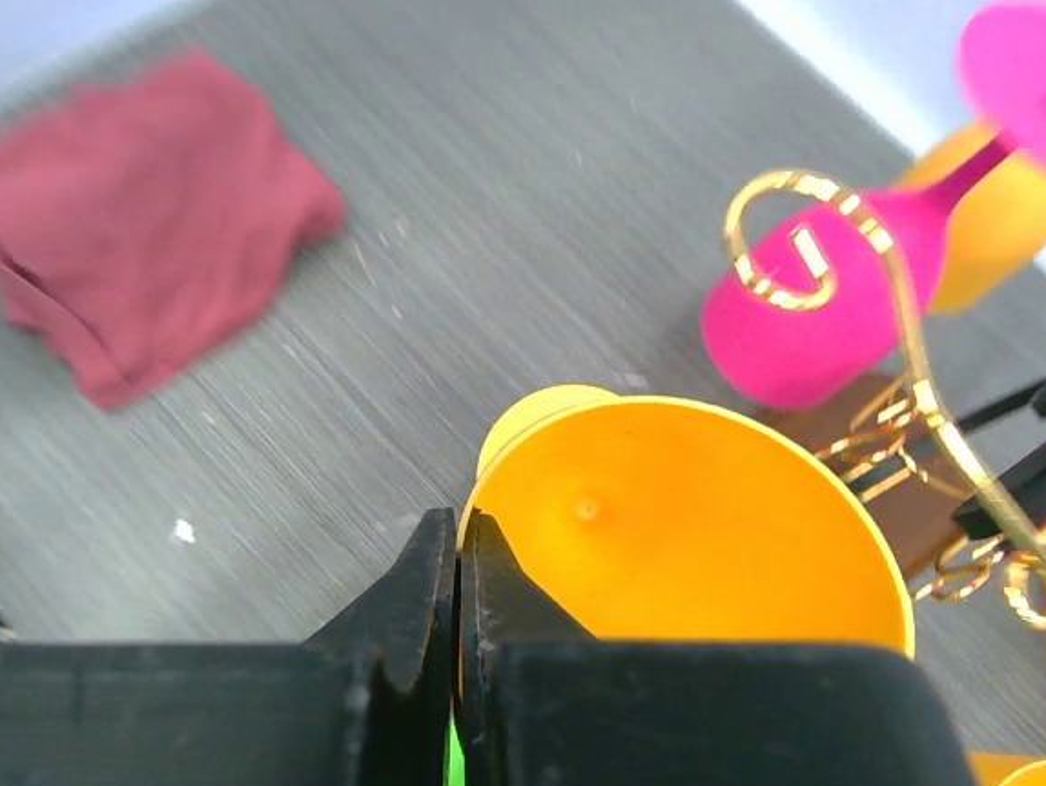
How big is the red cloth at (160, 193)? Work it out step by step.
Actual size ≈ 20.1 cm
Edge pixels: (3, 304), (273, 114)
Size in pixels = √((273 − 3)² + (304 − 114)²) = 330 px
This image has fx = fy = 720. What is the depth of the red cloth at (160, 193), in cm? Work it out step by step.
Depth = focal length × actual size ÷ size in pixels = 720 × 20.1 ÷ 330 = 43.9 cm
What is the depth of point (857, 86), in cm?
58.5
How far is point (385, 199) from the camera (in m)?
0.493
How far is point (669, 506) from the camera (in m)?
0.161
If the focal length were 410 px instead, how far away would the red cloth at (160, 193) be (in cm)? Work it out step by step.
Depth = focal length × actual size ÷ size in pixels = 410 × 20.1 ÷ 330 = 25.0 cm
